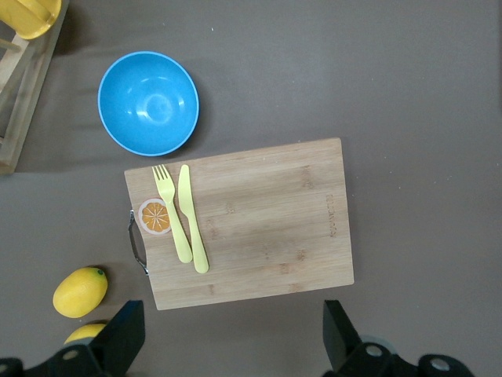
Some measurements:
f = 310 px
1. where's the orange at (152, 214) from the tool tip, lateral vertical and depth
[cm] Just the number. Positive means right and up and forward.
-14.6, +0.2, +30.5
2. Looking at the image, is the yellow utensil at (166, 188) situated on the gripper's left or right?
left
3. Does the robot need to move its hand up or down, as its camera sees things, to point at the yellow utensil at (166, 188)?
up
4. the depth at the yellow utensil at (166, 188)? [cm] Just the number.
45.9
